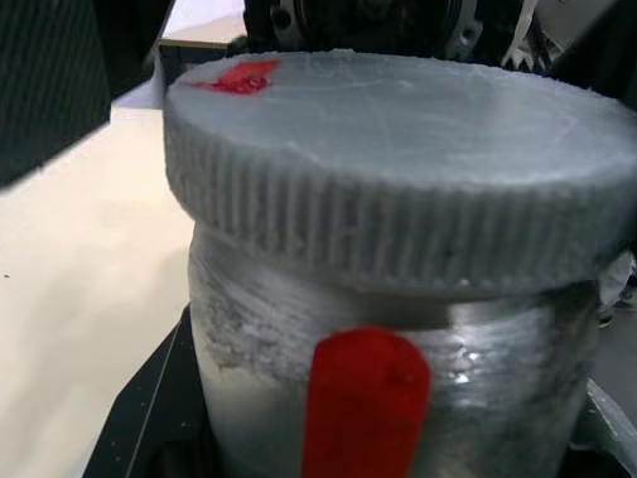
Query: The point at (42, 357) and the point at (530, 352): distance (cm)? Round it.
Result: 26 centimetres
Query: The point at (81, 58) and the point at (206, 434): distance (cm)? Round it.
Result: 5 centimetres
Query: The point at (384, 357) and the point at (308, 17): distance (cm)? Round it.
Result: 8 centimetres
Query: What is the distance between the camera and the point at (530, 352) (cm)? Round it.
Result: 6 centimetres
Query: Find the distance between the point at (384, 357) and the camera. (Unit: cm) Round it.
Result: 5 centimetres
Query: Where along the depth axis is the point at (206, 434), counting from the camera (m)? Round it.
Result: 0.06 metres
